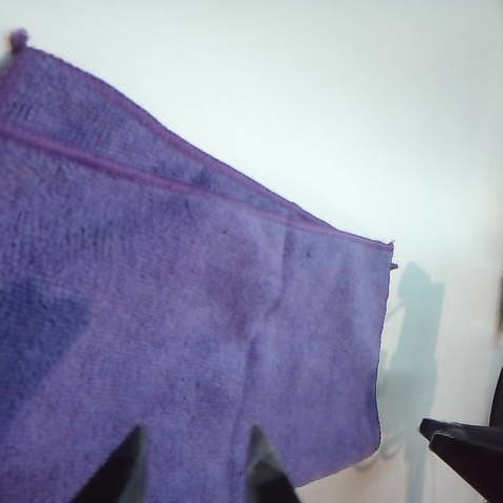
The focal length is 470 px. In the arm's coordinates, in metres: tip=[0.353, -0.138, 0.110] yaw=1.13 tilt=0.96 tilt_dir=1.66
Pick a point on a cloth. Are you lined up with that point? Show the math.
Cloth: pixel (132, 284)
Going straight down, the gripper lands at: (45, 375)
Offset right in the picture ~ 0.027 m
Offset up in the picture ~ 0.023 m
Picture right, in the arm's axes = (cos(yaw), sin(yaw)) = (cos(1.13), sin(1.13)) = (0.427, 0.904)
Picture up, in the arm's axes = (-sin(yaw), cos(yaw)) = (-0.904, 0.427)
Move = offset right * picture right + offset up * picture up = 0.027 * (0.427, 0.904) + 0.023 * (-0.904, 0.427) = (-0.009, 0.034) m
Goal = tip + move = (0.353, -0.138) + (-0.009, 0.034) = (0.344, -0.104) m
Length of the move = sqrt((-0.009)**2 + 0.034**2) = 0.035 m
Lined up (within 0.02 m)? 0.035 >= 0.02, so no
